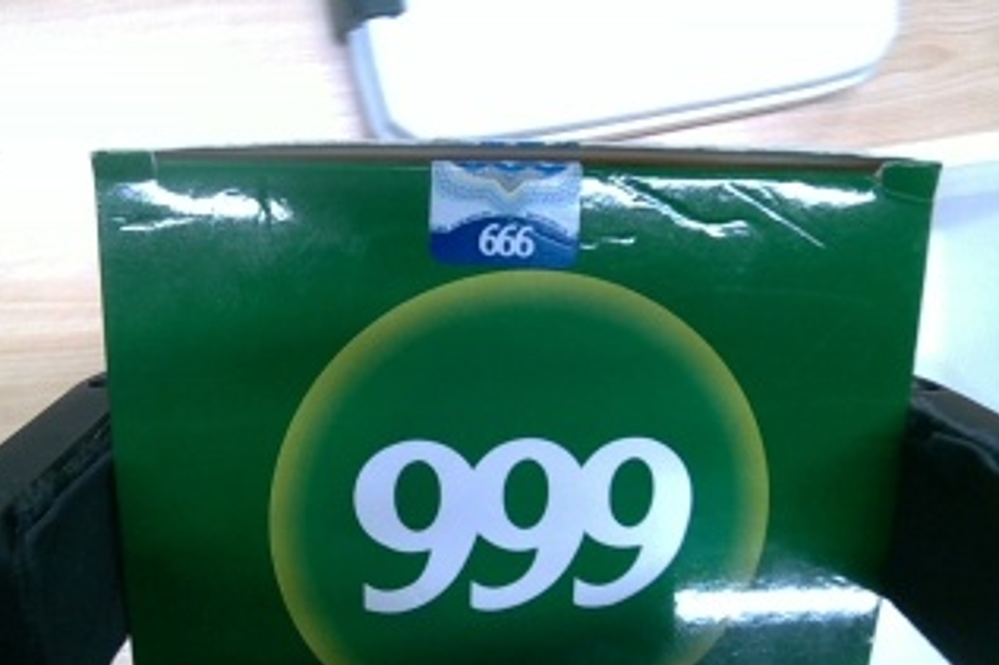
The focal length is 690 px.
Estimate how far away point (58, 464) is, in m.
0.068
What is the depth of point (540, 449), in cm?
7.4
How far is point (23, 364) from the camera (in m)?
0.296
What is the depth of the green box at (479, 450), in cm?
7.6
